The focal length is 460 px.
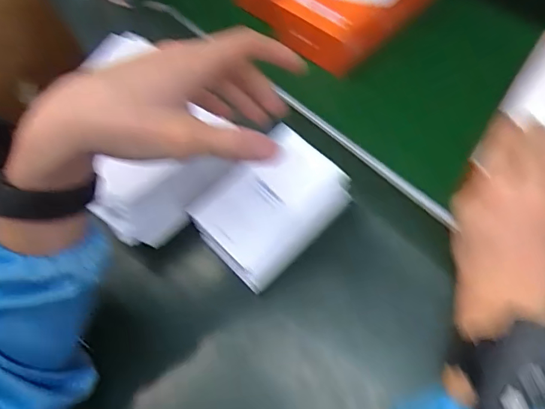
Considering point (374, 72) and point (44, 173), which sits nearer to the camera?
point (44, 173)

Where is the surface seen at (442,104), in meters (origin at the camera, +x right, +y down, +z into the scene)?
(0.309, -0.181, 0.843)

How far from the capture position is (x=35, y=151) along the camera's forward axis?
26.5 cm

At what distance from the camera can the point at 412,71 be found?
777mm

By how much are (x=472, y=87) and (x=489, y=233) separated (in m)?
0.560

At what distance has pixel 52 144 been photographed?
10.41 inches

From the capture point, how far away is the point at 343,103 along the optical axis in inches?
31.40

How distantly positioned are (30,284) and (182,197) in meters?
0.172

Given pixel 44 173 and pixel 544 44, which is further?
pixel 544 44

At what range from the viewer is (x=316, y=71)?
0.713 meters

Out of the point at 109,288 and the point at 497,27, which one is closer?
the point at 109,288

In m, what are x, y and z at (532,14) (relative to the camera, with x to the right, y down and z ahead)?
(0.381, -0.279, 0.682)

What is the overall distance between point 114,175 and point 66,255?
0.092 metres

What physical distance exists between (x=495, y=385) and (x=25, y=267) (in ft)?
0.986

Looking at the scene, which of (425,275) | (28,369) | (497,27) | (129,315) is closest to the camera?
(28,369)

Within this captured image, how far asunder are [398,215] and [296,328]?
0.146 metres

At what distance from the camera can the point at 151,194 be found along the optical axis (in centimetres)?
41.6

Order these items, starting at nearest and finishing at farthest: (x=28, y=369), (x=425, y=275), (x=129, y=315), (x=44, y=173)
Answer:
(x=44, y=173) < (x=28, y=369) < (x=425, y=275) < (x=129, y=315)

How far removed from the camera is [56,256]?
1.017ft

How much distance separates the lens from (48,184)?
275mm

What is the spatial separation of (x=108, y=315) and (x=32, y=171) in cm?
22.3

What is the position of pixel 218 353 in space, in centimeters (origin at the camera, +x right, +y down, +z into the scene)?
(-5.1, 14.2, 44.3)

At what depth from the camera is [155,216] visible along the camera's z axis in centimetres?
43.4
